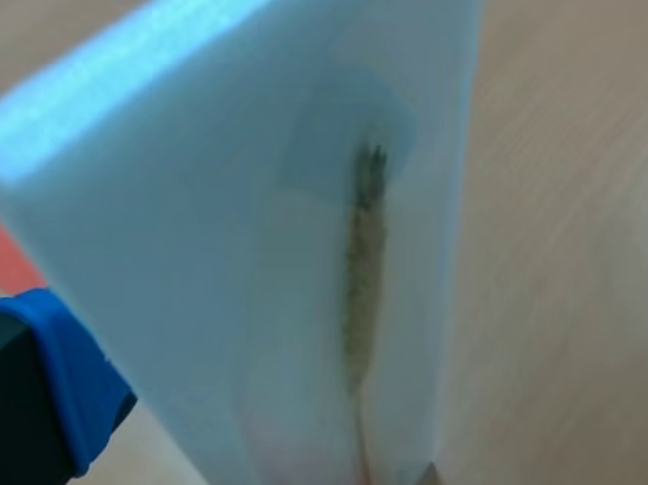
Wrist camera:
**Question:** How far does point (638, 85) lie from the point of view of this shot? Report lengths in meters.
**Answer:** Around 0.223 meters.

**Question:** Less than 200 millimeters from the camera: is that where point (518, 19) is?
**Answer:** no

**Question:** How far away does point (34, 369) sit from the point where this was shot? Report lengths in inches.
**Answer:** That's 3.4 inches.

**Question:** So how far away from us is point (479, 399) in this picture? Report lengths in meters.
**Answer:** Close to 0.168 meters.

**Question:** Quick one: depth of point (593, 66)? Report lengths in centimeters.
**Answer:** Somewhere near 23.0 centimeters.

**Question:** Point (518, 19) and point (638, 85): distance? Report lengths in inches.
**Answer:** Around 2.0 inches, point to point.

